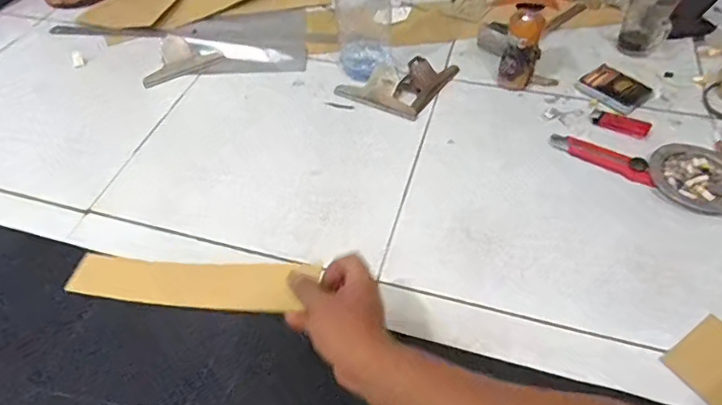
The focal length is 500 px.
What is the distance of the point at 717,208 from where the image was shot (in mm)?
611

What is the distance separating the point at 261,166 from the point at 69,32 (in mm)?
535

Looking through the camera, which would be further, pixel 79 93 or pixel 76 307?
pixel 79 93

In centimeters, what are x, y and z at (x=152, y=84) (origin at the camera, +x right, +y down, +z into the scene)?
(-34.4, -19.4, 82.9)

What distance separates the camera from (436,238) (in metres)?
0.625

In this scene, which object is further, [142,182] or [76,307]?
[142,182]

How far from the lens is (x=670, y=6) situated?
2.524 ft

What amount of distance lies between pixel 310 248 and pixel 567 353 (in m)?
0.311

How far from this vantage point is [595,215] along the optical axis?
634 mm

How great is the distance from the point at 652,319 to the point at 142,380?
1.827ft

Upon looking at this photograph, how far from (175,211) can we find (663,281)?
0.608 metres

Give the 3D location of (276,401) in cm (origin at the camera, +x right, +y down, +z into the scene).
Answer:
(-8.1, 19.2, 48.4)

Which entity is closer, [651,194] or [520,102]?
[651,194]

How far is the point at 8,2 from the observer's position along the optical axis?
101.6 centimetres

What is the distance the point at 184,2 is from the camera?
977 millimetres

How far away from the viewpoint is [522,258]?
0.609 m

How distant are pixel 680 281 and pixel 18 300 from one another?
0.763 m

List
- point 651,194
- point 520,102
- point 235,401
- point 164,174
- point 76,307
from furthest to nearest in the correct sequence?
point 520,102
point 164,174
point 651,194
point 76,307
point 235,401

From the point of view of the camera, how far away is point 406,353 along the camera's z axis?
38.9 cm

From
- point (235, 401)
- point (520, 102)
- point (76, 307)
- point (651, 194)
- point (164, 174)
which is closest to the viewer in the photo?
point (235, 401)

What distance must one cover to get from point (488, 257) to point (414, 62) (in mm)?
344

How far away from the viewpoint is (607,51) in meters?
0.847

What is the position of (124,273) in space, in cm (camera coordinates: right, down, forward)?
(-28.3, 8.5, 60.0)
